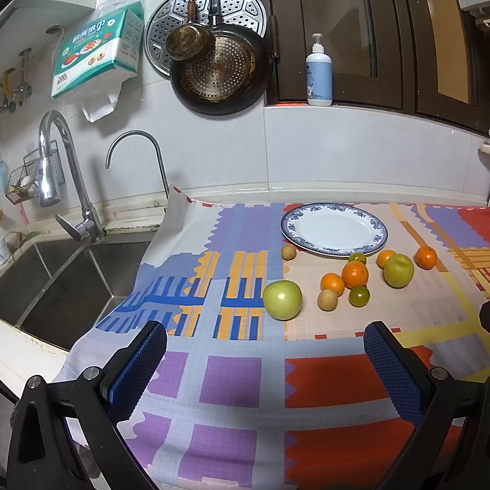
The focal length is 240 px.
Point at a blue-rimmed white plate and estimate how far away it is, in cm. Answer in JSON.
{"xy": [336, 230], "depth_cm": 47.5}
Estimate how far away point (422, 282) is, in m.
0.329
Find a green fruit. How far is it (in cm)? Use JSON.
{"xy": [282, 296], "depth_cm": 27.8}
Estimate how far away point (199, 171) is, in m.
0.557
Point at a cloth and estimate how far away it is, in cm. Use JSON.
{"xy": [251, 404], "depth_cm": 20.5}
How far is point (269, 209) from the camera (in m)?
0.559
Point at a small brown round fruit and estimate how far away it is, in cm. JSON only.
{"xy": [288, 251], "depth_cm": 39.3}
